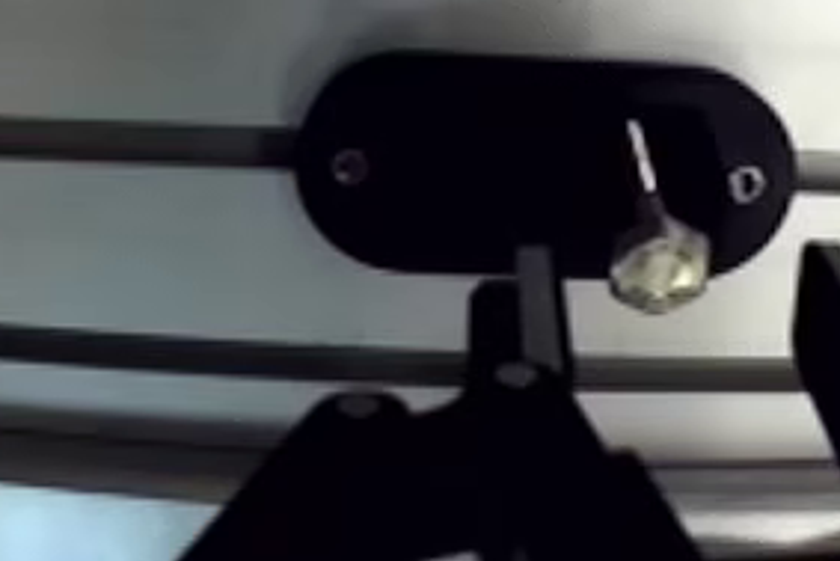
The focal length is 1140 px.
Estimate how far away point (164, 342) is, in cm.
25.5
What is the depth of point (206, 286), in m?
0.247
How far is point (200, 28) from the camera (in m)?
0.230
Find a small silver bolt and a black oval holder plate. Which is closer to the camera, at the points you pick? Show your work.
Small silver bolt: pixel (657, 250), depth ≈ 19.3 cm
Black oval holder plate: pixel (417, 167), depth ≈ 22.9 cm
Comparison: 19.3 < 22.9
Closer to the camera: small silver bolt
